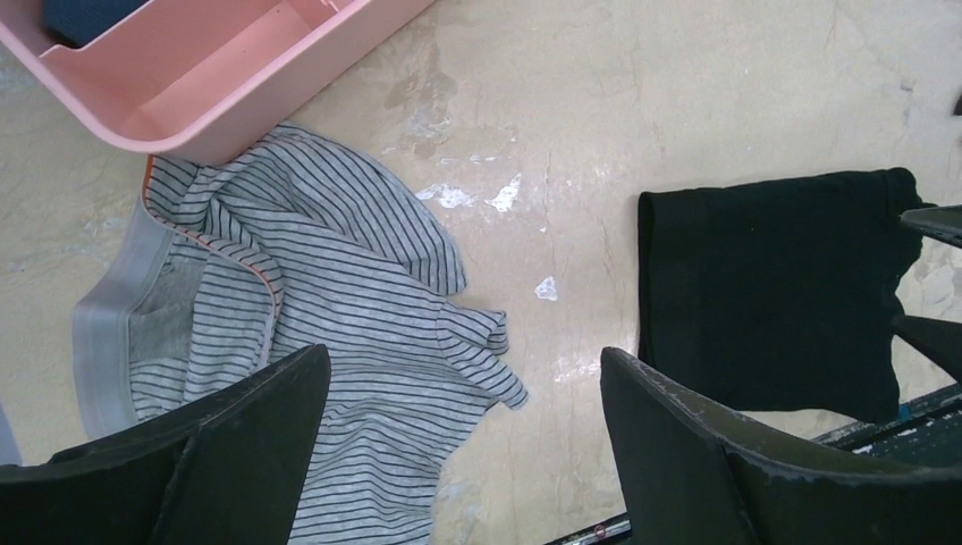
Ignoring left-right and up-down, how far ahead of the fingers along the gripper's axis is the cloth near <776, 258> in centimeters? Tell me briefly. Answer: About 17.8 centimeters along the axis.
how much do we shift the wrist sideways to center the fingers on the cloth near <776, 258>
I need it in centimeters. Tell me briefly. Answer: Close to 23.0 centimeters right.
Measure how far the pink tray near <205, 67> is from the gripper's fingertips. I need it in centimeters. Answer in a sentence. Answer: That's about 26.5 centimeters.
